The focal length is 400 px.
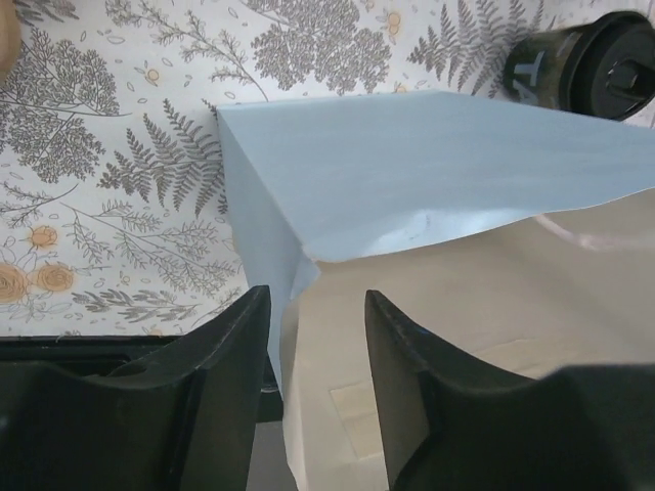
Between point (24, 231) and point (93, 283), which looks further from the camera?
point (93, 283)

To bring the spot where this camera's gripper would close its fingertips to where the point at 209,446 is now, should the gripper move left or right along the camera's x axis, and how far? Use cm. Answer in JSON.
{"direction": "left", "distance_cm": 1.9}

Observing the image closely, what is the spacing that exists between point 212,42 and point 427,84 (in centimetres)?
19.5

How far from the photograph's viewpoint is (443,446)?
0.060m

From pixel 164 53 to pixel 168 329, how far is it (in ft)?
0.828

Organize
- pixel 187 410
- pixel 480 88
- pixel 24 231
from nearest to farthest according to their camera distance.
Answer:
pixel 187 410, pixel 24 231, pixel 480 88

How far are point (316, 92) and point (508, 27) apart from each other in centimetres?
19.5

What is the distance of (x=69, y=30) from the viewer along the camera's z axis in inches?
10.90

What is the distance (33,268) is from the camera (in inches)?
13.30

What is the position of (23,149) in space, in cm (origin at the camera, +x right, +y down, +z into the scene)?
(-22.4, -7.5, 29.9)

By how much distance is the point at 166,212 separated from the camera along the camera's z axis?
1.152 ft

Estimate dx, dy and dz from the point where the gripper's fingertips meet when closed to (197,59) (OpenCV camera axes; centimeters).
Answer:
(-9.3, -16.5, 15.9)

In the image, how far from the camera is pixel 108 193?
0.331 metres

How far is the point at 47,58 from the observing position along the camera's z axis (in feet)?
0.919

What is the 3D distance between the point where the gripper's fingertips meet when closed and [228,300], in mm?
276

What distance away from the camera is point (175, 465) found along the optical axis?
0.064 m

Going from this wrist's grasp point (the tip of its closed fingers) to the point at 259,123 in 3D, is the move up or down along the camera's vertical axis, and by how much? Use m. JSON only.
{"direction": "up", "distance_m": 0.103}

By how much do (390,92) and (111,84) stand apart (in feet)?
0.762

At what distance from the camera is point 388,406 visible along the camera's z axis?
10.2cm

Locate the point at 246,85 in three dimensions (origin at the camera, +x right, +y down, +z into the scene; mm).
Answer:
(-60, -134, 327)

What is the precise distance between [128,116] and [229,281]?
173mm

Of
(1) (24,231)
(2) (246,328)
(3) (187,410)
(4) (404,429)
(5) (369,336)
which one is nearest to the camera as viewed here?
(3) (187,410)

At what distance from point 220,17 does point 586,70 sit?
0.277 m

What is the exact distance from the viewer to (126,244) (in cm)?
35.3

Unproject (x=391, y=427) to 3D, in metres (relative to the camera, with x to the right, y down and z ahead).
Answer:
(0.018, 0.044, 0.099)

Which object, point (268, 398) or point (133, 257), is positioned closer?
point (133, 257)

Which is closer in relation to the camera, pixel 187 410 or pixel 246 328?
pixel 187 410
